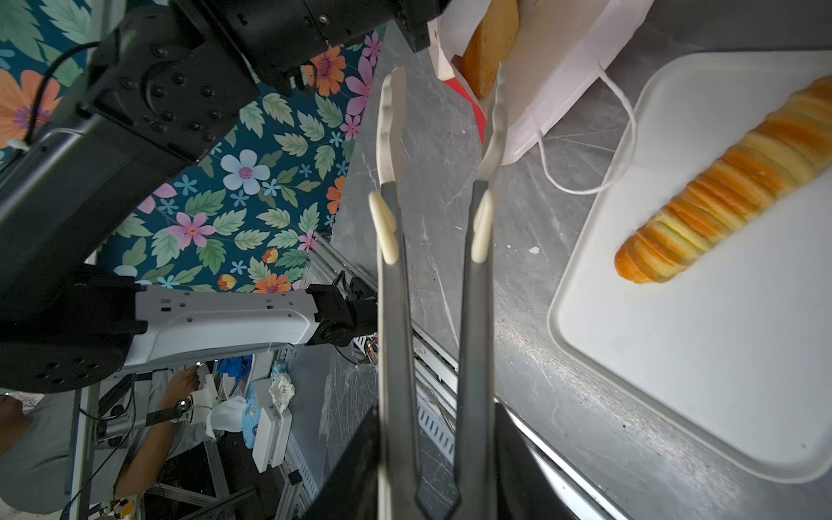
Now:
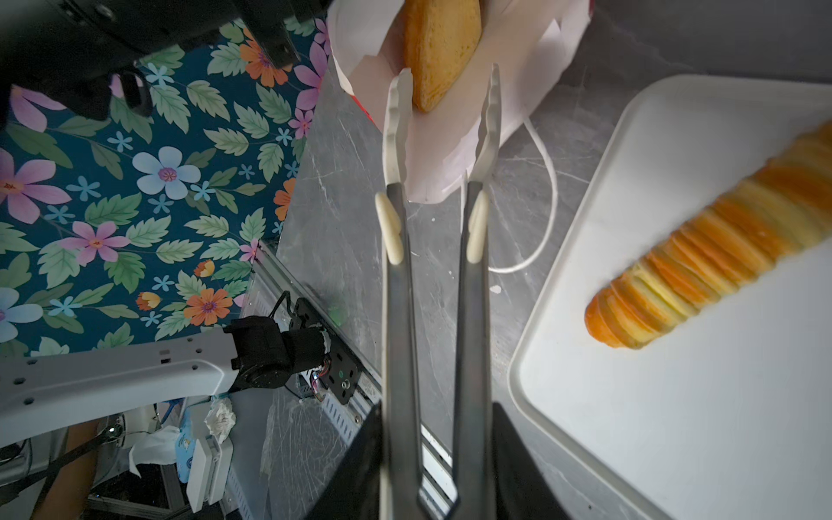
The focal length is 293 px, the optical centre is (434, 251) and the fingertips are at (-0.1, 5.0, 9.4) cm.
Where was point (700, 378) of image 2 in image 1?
[717, 302]
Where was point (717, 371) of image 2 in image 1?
[732, 294]
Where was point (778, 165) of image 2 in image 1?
[775, 117]
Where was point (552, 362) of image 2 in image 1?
[586, 305]
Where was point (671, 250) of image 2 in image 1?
[687, 196]
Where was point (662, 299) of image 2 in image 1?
[680, 236]
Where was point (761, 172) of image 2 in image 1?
[761, 125]
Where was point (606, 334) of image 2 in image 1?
[633, 271]
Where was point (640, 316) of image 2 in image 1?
[662, 252]
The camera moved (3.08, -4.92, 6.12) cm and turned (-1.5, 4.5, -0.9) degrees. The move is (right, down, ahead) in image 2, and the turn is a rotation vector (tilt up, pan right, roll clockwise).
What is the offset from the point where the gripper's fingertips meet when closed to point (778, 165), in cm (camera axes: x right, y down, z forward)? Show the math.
Match in image 1: (775, 117)
Lens distortion: small
Corrected for the turn = (775, 117) rotated by (1.5, -4.5, 0.9) degrees = (731, 124)
Parallax in x = 731 - 778 = -47 px
Pixels from centre = 731 - 434 = 297 px
Depth = (focal length * move right - pixels from centre * move ahead) / parallax = (293 * 3.08 - 297 * 6.12) / (-47) = (902.44 - 1817.64) / (-47) = -915.2 / (-47) = 19.5 cm
Right of the camera ≈ 23.0 cm
Down from the camera ≈ -5.4 cm
From the fingertips = (right, down, depth) - fingertips = (23.0, -5.4, 19.5) - (-0.1, 5.0, 9.4) = (23.1, -10.4, 10.1) cm
Would the fingertips close on that exact spot? no
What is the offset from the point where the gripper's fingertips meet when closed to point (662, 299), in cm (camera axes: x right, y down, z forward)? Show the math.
Match in image 1: (680, 236)
Lens distortion: small
Corrected for the turn = (680, 236) rotated by (1.5, -4.5, 0.9) degrees = (644, 233)
Parallax in y = 233 - 299 = -66 px
Pixels from centre = 233 - 251 = -18 px
Depth = (focal length * move down - pixels from centre * move ahead) / parallax = (293 * (-4.92) - (-18) * 6.12) / (-66) = (-1441.56 - (-110.16)) / (-66) = -1331.4 / (-66) = 20.2 cm
Right of the camera ≈ 15.7 cm
Down from the camera ≈ 3.1 cm
From the fingertips = (right, down, depth) - fingertips = (15.7, 3.1, 20.2) - (-0.1, 5.0, 9.4) = (15.8, -1.9, 10.8) cm
Would the fingertips close on that exact spot? no
